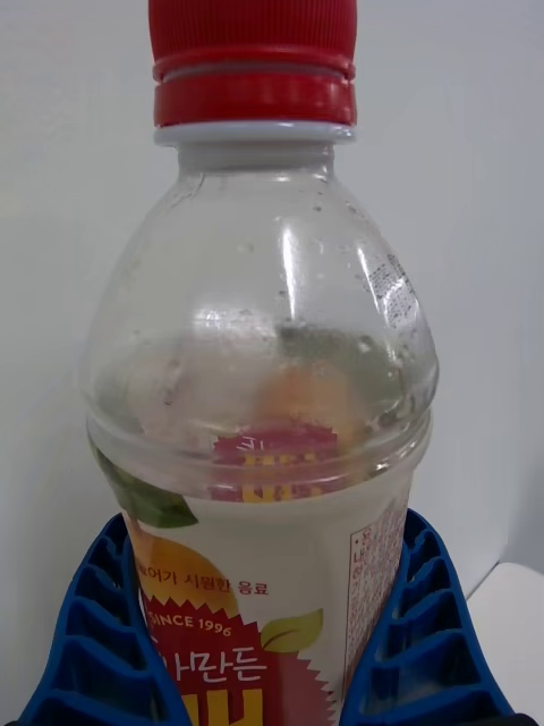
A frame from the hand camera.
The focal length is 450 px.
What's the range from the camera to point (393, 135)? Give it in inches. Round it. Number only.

10

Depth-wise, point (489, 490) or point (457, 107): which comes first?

point (457, 107)

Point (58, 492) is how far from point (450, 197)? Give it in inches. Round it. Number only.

12

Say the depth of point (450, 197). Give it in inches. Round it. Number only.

12

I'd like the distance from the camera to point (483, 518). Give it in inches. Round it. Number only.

22

